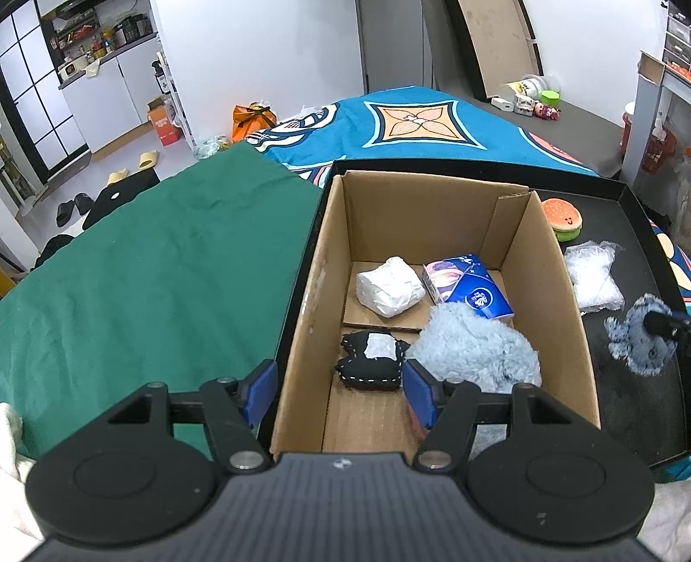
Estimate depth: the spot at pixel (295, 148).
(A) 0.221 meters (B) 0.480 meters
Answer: (B)
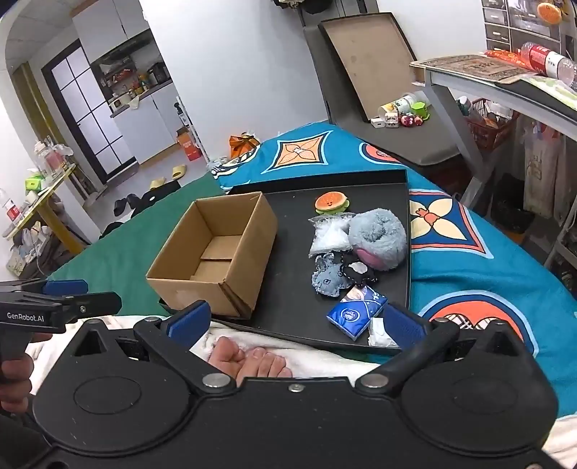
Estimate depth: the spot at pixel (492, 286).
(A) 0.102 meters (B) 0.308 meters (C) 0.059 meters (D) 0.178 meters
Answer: (B)
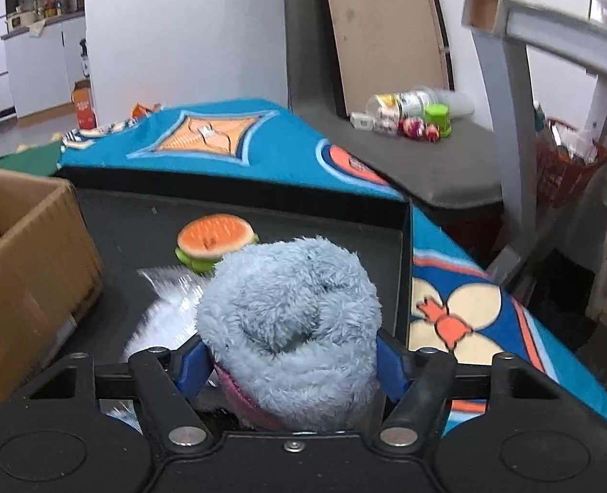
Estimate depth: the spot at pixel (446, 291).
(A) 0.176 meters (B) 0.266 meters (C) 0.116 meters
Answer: (B)
